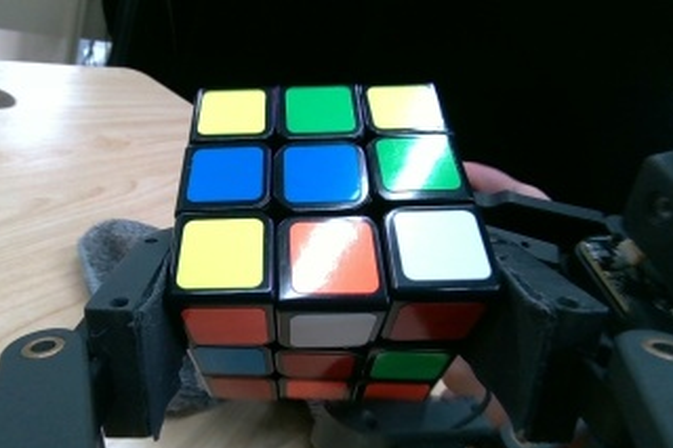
the cube how wide
Answer in a sentence. -> It's about 5.7 cm across.
